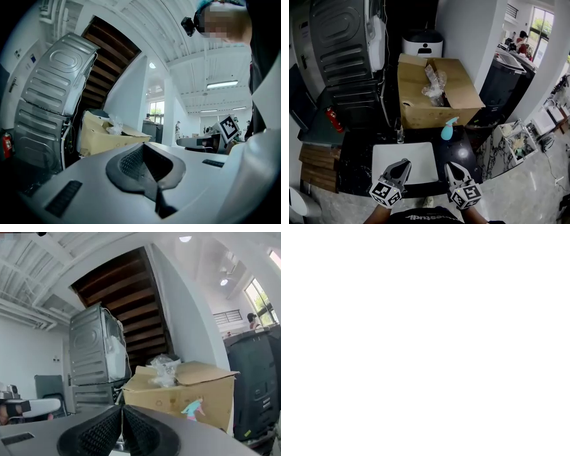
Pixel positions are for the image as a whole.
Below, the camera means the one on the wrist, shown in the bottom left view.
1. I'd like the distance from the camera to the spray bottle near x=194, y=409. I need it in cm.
31.3cm or so.
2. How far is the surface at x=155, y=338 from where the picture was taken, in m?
Close to 2.241m.
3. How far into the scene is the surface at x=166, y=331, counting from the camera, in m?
2.188m from the camera.
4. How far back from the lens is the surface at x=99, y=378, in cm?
Looks like 78.5cm.
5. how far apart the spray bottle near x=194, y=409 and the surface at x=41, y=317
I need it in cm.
roughly 254.9cm
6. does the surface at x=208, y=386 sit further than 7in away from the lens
yes
